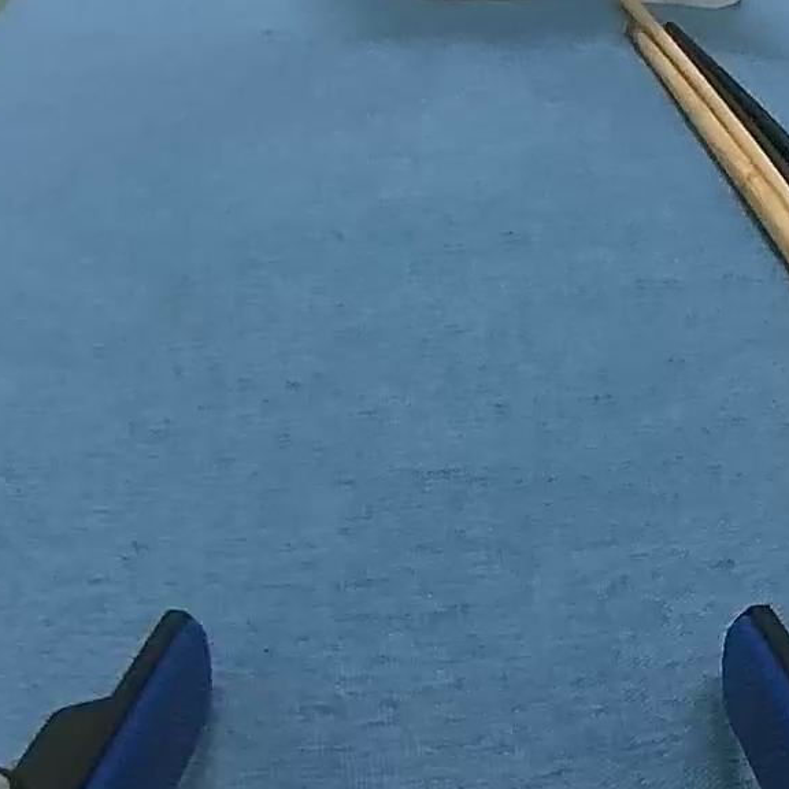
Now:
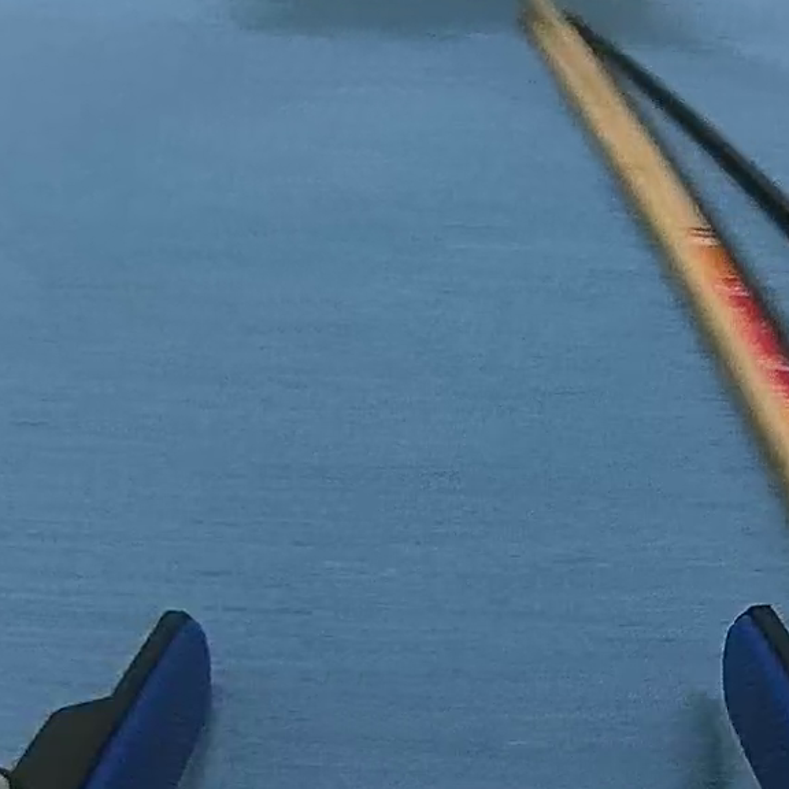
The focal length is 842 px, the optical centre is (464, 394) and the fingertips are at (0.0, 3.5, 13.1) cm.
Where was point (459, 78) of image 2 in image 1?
[560, 89]
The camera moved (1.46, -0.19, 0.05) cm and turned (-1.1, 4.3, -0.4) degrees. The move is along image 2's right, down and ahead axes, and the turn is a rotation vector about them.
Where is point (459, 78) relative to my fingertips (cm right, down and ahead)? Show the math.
Match in image 1: (560, 89)
Lens distortion: too large to triangulate
Depth ≈ 25.0 cm
Right of the camera ≈ -0.2 cm
Down from the camera ≈ -9.9 cm
From the fingertips = (right, down, depth) − fingertips = (-0.2, -9.9, 25.0) − (0.0, 3.5, 13.1) = (-0.2, -13.4, 11.9) cm
Would closing now pinch that exact spot? no
